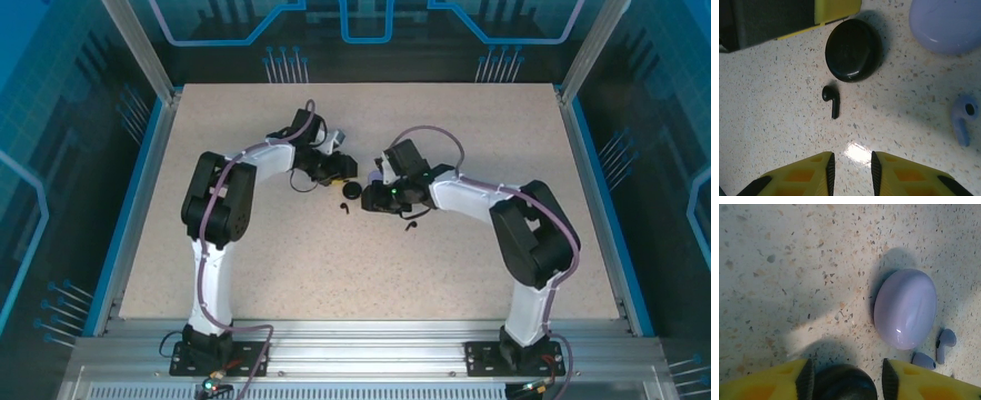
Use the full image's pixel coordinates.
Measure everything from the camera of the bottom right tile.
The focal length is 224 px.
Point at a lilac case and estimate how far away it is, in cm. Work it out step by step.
Location: (905, 307)
Edge pixels: (895, 347), (914, 269)
Size in the image = sqrt((914 - 895)^2 + (347 - 269)^2) = 80 px
True size: about 4.6 cm
Depth = focal length * true size / size in the image = 224 * 4.6 / 80 = 12.9 cm
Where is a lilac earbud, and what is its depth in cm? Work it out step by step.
Location: (947, 337)
Edge pixels: (939, 363), (950, 330)
Size in the image = sqrt((950 - 939)^2 + (363 - 330)^2) = 35 px
True size: about 3.1 cm
Depth = focal length * true size / size in the image = 224 * 3.1 / 35 = 19.8 cm
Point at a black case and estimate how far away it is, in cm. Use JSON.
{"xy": [841, 397], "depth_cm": 9.6}
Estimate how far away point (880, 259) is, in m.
0.131
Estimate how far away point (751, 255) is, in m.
0.082
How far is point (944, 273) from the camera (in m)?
0.186
